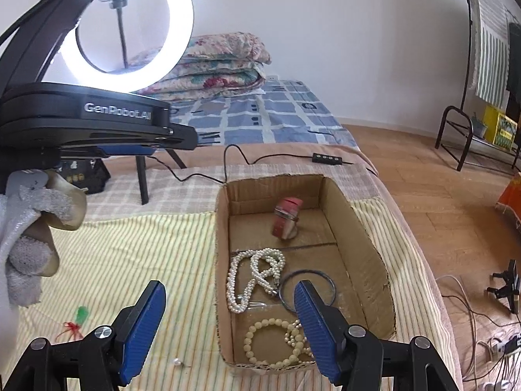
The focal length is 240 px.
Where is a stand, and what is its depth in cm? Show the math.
Position in the image: (285, 216)
Opposite edges: (281, 240), (290, 197)
Size in pixels = √((290 - 281)² + (240 - 197)²) = 44 px
True size ≈ 5.9 cm
Depth = focal length × true size / size in pixels = 240 × 5.9 / 44 = 32.2 cm
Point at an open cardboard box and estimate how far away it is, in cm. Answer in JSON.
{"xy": [359, 230], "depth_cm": 26.2}
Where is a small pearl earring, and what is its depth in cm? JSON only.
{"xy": [177, 362], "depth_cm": 22.1}
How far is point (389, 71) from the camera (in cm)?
114.8
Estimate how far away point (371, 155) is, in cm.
114.9
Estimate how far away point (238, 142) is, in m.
0.625
